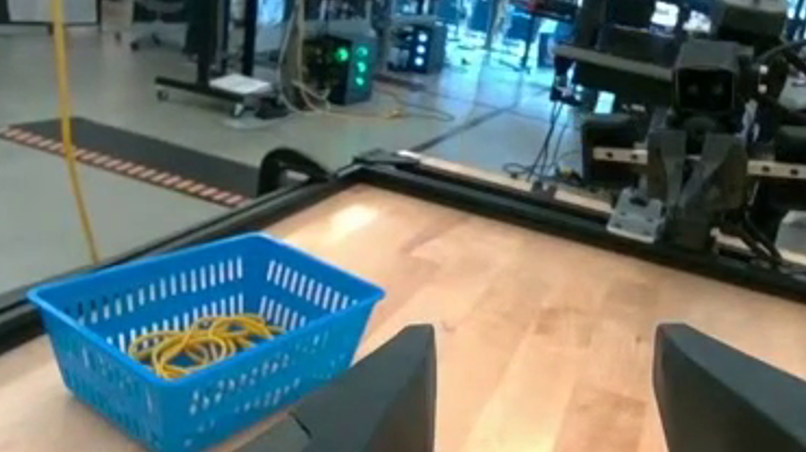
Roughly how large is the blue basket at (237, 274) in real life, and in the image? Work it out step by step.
Actual size ≈ 15.9 cm
Edges: (67, 384), (374, 305)
Apparent size = sqrt((374 - 67)^2 + (384 - 305)^2) = 317 px
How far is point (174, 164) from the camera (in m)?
3.28
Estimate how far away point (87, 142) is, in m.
3.35
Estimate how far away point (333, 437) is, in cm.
6.9
